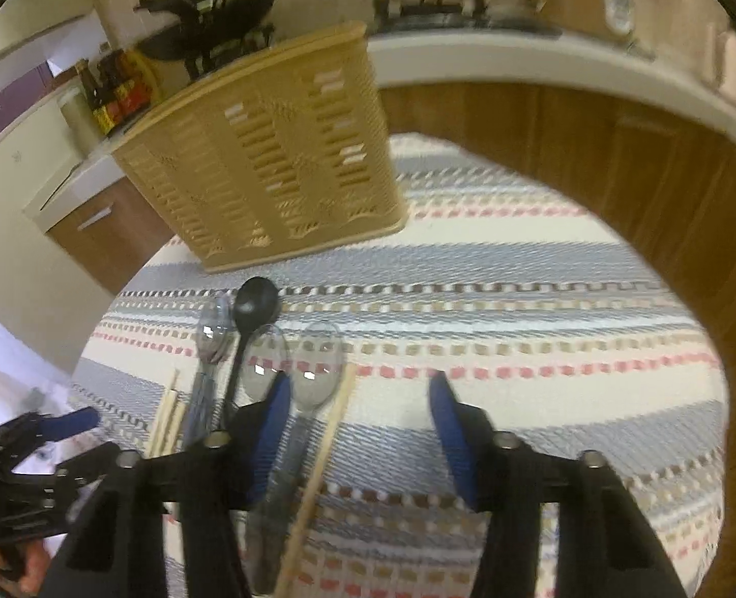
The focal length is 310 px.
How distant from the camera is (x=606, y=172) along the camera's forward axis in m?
0.364

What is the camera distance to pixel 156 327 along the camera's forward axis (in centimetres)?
24.3

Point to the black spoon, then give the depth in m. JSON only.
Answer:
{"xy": [257, 299], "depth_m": 0.203}

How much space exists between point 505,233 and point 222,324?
0.223 meters

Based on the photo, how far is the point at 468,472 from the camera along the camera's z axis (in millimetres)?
73

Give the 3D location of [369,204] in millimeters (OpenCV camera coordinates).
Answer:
(1, -66, 211)

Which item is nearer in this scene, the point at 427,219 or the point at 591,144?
the point at 427,219

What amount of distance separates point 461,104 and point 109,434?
1.682ft

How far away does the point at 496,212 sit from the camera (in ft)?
0.723

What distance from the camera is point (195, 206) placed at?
7.80 inches

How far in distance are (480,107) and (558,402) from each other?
34.5cm

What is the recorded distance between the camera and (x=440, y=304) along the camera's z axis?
190 mm

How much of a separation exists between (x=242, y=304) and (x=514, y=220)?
20.6cm

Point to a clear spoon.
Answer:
(316,376)

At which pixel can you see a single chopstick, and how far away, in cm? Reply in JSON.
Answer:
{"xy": [323, 452], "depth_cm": 15.4}

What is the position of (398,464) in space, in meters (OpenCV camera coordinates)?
(0.016, 0.084, 0.143)

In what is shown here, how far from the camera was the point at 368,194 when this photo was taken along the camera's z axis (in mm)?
204

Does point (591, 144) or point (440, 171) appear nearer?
point (440, 171)

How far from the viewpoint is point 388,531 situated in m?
0.123

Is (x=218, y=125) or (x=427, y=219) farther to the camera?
(x=427, y=219)
